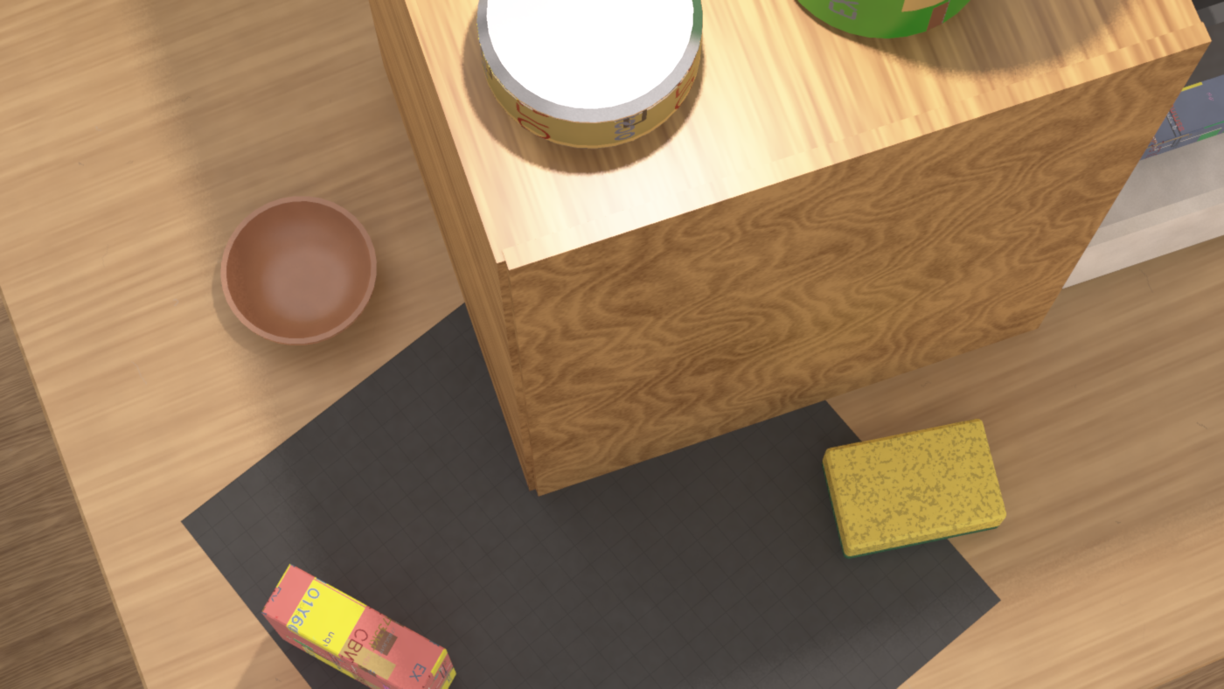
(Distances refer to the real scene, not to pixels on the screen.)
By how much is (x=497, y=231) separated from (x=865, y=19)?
0.529ft

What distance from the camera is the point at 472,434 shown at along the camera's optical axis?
4.127ft

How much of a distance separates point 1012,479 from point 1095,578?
0.222 ft

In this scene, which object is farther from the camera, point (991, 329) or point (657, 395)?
point (991, 329)

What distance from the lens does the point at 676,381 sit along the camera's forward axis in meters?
1.120

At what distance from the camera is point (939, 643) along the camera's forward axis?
122.6 centimetres

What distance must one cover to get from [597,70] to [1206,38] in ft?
0.789

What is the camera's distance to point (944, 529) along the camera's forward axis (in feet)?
3.994

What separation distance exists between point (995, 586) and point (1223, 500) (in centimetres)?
13.2

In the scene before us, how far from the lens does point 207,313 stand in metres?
1.277

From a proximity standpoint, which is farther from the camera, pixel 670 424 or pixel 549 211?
pixel 670 424

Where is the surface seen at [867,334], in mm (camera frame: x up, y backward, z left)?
(5, -1160, -127)

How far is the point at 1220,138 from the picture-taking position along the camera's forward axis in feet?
4.248

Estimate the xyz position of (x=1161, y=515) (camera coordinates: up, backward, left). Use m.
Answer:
(-0.091, -1.246, -0.293)

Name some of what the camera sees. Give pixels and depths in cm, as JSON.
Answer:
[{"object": "bowl", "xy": [298, 270], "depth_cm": 128.0}, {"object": "sponge", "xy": [913, 488], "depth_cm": 122.2}]

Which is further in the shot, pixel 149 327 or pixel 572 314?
pixel 149 327

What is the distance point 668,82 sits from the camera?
0.868 meters

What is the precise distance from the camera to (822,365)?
3.896 feet
